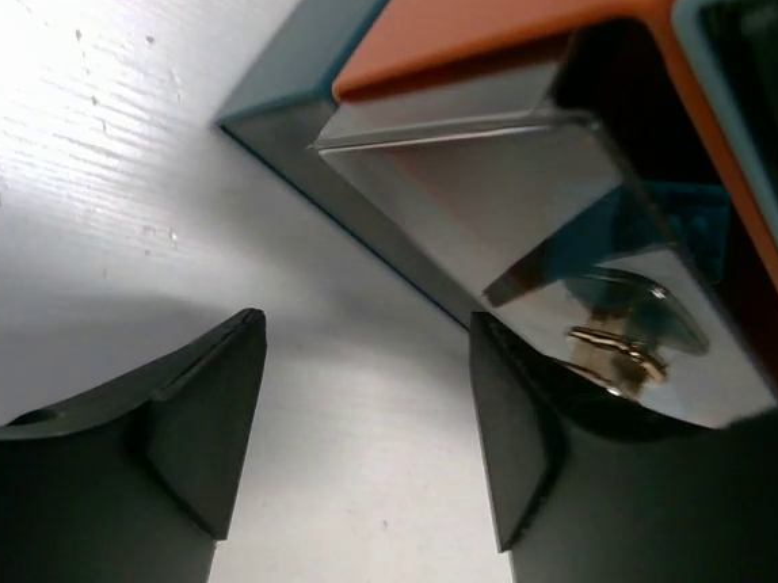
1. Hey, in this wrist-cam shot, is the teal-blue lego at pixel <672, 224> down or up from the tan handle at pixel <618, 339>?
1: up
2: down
1
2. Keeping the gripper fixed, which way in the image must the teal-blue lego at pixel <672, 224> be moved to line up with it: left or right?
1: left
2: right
1
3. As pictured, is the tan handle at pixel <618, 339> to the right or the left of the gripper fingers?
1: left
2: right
2
